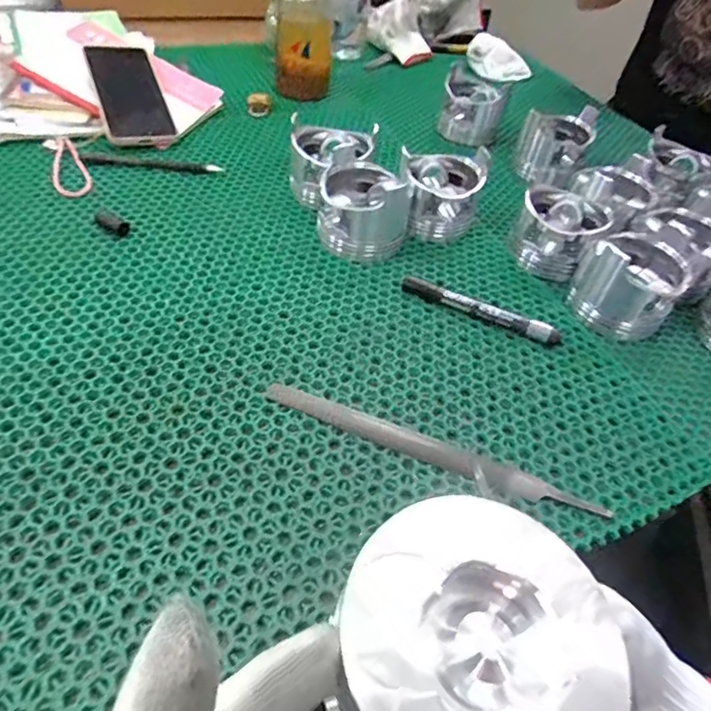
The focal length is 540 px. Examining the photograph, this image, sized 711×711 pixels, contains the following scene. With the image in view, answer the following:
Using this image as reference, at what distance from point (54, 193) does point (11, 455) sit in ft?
1.027

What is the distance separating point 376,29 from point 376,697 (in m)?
1.005

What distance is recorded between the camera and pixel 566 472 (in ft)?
1.225

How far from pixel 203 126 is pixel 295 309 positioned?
0.350 metres

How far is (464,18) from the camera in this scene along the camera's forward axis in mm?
941

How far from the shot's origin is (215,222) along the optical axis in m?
0.537

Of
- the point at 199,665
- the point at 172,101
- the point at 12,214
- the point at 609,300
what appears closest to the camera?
the point at 199,665

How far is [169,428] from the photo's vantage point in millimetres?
368

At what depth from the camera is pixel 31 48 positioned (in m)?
0.650

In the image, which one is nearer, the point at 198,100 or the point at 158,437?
the point at 158,437

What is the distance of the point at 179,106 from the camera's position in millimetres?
654

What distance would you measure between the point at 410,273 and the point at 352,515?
0.254m

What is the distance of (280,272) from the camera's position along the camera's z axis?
0.491m

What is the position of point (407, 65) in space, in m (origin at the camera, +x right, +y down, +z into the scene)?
(0.086, -0.479, 0.885)

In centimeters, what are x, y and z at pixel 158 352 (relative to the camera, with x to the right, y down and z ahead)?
(-15.2, -0.3, 41.3)

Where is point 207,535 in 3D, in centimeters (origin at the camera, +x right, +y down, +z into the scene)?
(-8.9, 10.8, 32.2)

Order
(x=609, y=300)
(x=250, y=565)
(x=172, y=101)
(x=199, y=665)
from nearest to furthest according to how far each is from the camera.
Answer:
(x=199, y=665), (x=250, y=565), (x=609, y=300), (x=172, y=101)

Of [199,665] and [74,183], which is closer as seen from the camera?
[199,665]

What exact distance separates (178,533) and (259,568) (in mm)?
54

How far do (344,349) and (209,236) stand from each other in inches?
7.59

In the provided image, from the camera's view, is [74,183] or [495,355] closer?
[495,355]

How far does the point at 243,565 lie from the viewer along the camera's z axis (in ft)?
1.022

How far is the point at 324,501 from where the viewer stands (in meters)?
0.344
